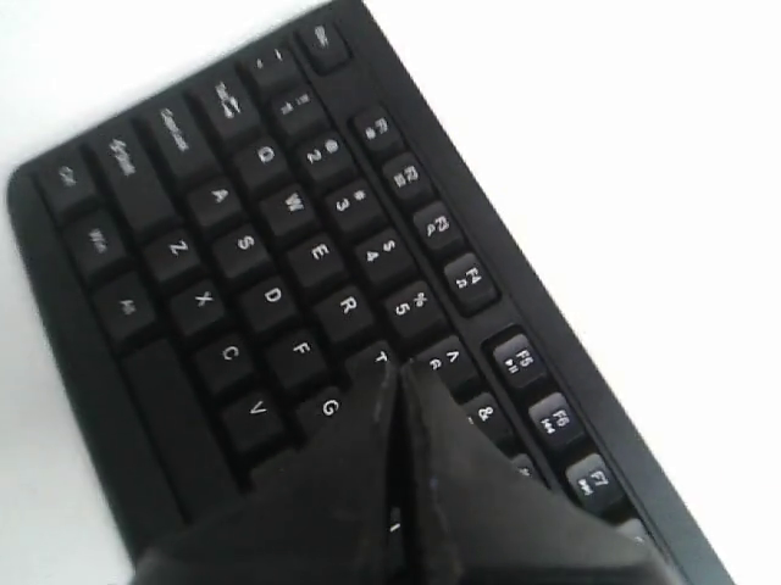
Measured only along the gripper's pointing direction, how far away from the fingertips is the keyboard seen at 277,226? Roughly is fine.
3 in
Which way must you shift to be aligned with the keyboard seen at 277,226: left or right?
left
